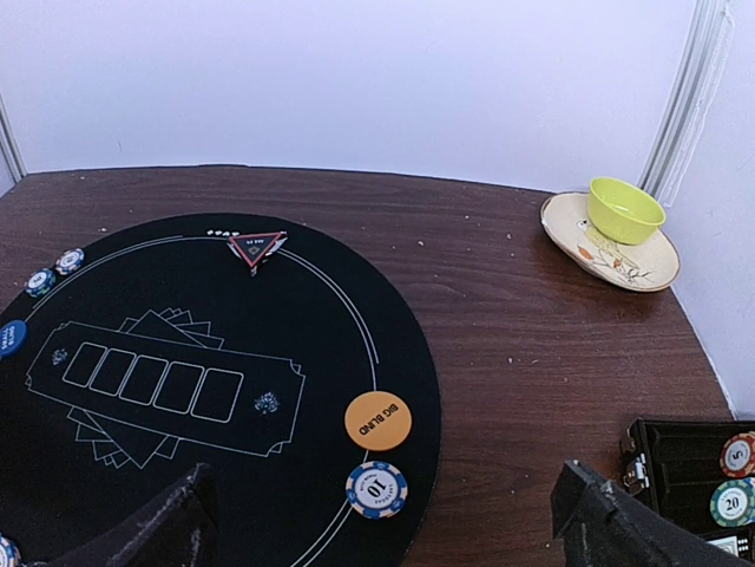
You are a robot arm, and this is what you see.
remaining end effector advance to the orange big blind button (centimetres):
15
